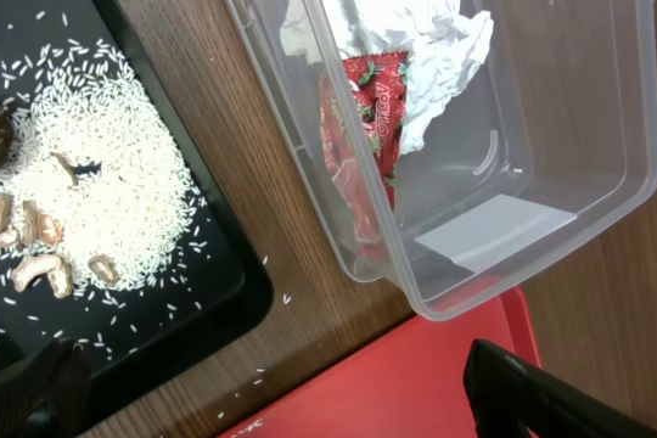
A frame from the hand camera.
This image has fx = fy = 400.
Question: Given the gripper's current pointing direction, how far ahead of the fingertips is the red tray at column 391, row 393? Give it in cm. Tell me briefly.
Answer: Approx. 17.3 cm.

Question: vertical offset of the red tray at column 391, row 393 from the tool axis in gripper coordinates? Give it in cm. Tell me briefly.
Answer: Move 21.7 cm down.

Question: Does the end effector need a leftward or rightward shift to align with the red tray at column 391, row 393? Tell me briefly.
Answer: Right, that's it.

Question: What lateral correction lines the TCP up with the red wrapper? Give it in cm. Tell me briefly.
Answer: Looks like 6.3 cm to the right.

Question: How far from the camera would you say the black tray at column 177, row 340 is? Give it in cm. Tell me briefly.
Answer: 27.4 cm or so.

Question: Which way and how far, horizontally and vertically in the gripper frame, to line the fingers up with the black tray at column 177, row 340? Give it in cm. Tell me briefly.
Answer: Go 7.0 cm to the left and 12.3 cm down.

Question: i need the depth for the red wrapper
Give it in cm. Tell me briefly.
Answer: It's about 25.3 cm away.

